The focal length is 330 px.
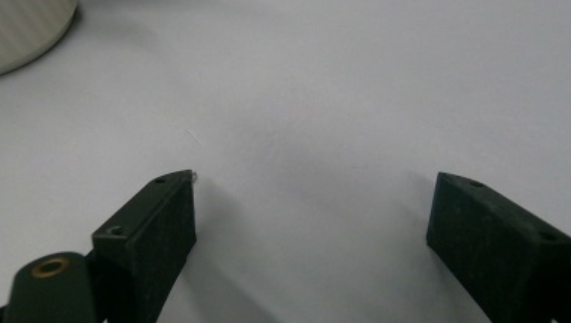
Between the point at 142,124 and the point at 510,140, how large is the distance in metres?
0.139

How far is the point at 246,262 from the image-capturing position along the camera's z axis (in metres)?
0.098

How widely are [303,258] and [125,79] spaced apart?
0.340ft

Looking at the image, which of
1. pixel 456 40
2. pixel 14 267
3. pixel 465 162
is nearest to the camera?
pixel 14 267

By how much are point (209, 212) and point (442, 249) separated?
2.73 inches

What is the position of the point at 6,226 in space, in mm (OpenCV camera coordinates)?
(-90, 21, 102)

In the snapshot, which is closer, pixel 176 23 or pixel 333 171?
pixel 333 171

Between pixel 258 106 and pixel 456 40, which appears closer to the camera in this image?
pixel 258 106

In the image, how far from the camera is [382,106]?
0.129 meters

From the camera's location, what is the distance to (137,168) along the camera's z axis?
114 mm

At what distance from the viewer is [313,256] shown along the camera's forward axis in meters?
0.099

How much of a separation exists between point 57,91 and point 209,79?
0.206 ft

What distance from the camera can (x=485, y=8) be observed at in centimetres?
16.3

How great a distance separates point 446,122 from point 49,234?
0.145 metres

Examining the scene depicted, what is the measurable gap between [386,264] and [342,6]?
126mm

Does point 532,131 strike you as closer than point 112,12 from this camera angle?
Yes

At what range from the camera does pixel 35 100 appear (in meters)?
0.129

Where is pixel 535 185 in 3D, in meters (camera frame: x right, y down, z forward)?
(0.086, 0.008, 0.112)

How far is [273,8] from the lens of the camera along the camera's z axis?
16.1cm

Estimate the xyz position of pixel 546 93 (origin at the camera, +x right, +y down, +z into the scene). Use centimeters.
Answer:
(10.7, -2.8, 13.4)

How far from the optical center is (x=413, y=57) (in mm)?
144

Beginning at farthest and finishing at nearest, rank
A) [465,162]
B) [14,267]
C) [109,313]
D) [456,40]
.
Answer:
[456,40], [465,162], [14,267], [109,313]

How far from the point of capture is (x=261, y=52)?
0.144 metres
